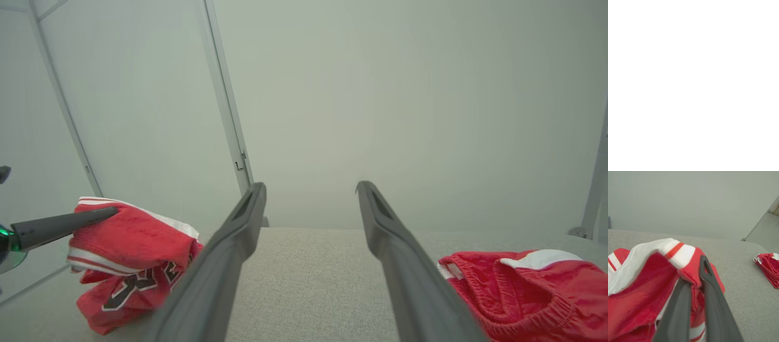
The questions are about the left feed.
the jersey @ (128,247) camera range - 9.5 inches
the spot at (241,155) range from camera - 32.1 inches
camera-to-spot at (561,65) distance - 17.5 inches
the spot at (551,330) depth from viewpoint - 6.8 inches
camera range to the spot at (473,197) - 23.1 inches
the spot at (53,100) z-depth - 39.0 inches
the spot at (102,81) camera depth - 36.2 inches
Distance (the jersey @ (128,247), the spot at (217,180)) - 25.5 inches
